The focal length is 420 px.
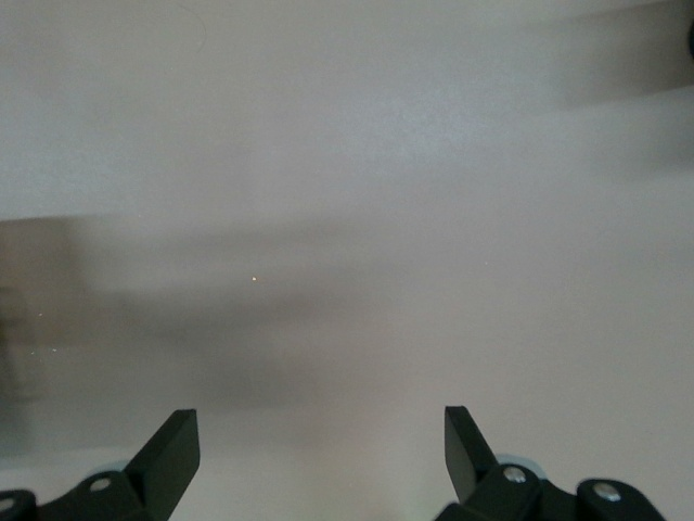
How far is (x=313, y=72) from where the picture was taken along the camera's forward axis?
1.693 feet

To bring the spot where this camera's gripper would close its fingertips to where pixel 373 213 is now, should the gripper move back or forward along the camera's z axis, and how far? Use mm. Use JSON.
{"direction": "forward", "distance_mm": 386}

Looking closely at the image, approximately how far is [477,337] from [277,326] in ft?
0.917

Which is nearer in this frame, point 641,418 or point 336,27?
point 336,27

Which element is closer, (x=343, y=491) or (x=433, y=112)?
(x=433, y=112)

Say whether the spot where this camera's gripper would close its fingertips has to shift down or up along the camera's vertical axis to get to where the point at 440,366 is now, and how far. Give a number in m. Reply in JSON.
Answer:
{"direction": "down", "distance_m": 0.087}

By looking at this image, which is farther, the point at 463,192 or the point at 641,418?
the point at 641,418

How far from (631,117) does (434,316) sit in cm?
35.1

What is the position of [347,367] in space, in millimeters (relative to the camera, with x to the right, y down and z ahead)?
(-3, 149, 596)

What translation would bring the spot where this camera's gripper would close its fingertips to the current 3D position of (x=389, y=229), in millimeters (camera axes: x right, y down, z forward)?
(64, -103, 390)

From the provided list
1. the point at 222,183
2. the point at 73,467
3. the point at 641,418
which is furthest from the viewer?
the point at 73,467

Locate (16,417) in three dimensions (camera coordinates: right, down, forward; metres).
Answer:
(-0.502, 0.234, 0.627)

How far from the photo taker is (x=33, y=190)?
0.554m

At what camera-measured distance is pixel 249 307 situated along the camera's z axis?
58.2 cm

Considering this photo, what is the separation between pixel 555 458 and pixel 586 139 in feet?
1.498

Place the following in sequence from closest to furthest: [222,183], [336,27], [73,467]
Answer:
[336,27]
[222,183]
[73,467]

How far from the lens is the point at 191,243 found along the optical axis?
565 mm

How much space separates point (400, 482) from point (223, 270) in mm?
412

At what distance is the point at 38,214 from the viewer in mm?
561

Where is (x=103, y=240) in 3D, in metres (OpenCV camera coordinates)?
(-0.335, -0.030, 0.567)

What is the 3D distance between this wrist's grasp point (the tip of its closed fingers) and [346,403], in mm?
468

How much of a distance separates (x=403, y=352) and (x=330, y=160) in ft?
0.922

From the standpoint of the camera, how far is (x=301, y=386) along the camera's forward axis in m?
0.605

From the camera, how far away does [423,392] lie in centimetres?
60.2

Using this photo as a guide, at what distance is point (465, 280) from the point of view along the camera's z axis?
1.855ft

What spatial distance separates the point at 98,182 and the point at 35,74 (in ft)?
0.487

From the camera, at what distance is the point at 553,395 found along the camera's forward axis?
0.597 metres
